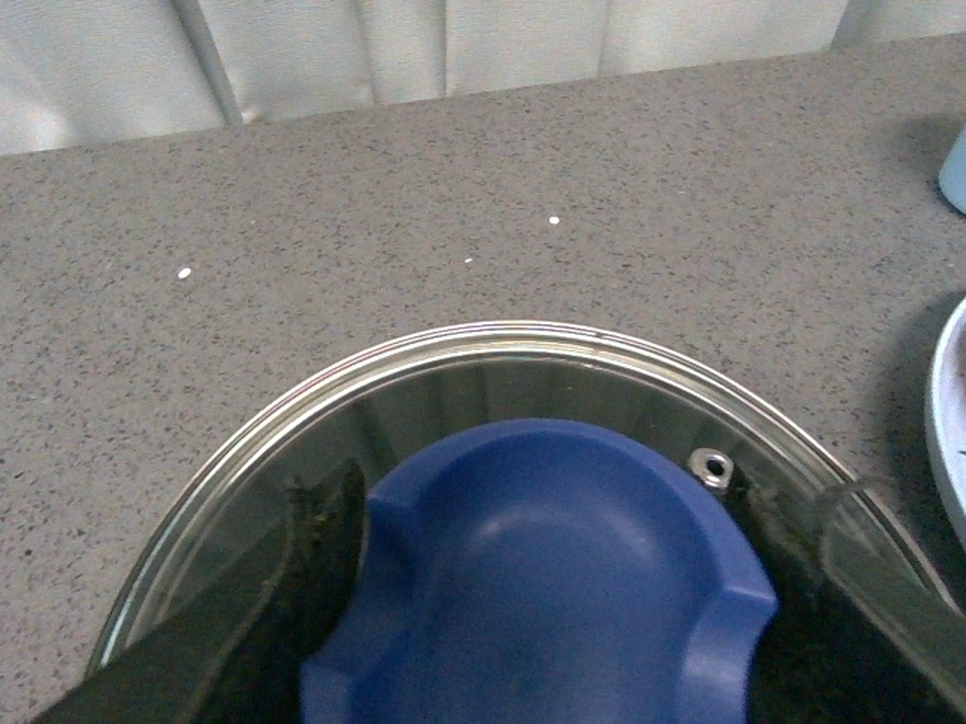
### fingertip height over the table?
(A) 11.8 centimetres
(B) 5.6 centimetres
(A)

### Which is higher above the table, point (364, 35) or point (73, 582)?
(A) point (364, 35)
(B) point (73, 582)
(A)

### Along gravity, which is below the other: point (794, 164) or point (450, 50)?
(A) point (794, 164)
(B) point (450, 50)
(A)

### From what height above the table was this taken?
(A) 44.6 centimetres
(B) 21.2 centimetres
(B)

